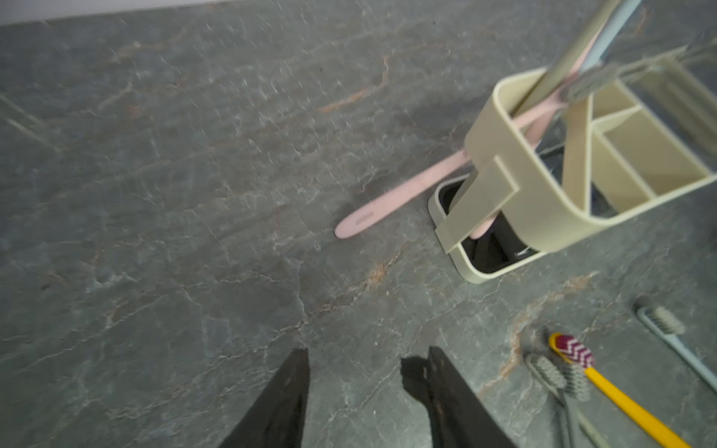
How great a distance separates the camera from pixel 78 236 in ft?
0.661

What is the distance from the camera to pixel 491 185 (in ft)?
0.443

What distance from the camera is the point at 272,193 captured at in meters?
0.224

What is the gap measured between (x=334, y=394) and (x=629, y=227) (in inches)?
11.26

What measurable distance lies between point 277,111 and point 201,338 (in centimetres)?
20.1

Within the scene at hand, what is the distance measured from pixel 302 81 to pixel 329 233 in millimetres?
168

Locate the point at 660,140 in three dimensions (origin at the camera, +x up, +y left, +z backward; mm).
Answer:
(36, -144, -121)

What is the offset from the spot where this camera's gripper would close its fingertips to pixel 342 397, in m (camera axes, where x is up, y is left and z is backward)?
(-0.061, 0.013, -0.075)

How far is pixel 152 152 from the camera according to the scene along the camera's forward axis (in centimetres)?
23.3

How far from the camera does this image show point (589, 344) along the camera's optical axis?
19.0cm

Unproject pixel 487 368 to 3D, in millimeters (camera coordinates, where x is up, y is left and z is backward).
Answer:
(-99, -90, -180)

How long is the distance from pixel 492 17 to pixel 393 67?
168 mm

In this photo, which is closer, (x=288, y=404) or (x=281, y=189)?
(x=288, y=404)

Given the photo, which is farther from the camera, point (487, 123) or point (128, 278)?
point (128, 278)

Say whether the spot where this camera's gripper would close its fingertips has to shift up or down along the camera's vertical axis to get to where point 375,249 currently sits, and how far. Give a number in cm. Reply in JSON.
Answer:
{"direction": "up", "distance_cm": 2.8}

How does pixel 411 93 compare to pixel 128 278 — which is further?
pixel 411 93

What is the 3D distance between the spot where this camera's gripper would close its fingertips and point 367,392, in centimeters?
9.7

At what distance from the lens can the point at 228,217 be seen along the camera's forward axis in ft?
0.701

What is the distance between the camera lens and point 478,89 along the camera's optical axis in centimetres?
28.2

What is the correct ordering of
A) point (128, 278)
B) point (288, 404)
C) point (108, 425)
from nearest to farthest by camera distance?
point (288, 404), point (108, 425), point (128, 278)

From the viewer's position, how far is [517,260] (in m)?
0.193

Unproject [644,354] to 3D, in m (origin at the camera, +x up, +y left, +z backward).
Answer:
(-0.094, -0.213, -0.189)

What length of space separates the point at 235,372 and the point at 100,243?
14.9 cm

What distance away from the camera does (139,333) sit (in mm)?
179

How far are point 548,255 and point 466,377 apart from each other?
0.119m

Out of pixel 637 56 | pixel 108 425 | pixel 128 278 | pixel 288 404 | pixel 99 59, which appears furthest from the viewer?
pixel 637 56

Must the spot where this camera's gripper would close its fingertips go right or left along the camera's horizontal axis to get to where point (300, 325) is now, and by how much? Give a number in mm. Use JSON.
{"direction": "left", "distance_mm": 45}
